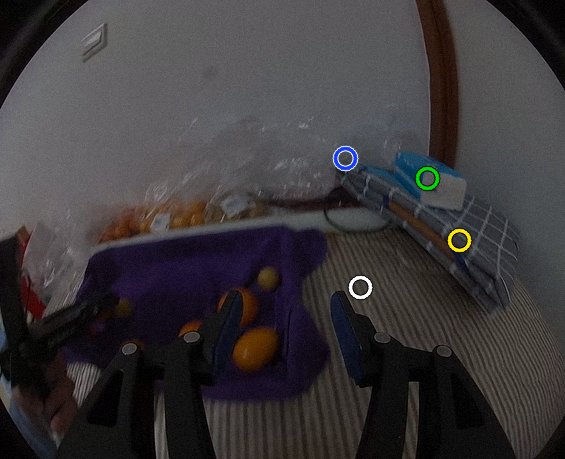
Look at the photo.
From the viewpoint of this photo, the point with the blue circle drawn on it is 36.2 centimeters away.
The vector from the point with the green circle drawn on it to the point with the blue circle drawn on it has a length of 15.3 centimeters.
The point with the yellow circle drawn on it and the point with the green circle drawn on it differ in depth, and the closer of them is the point with the yellow circle drawn on it.
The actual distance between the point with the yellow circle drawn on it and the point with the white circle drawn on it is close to 13.2 centimeters.
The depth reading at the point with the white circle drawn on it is 23.8 centimeters.
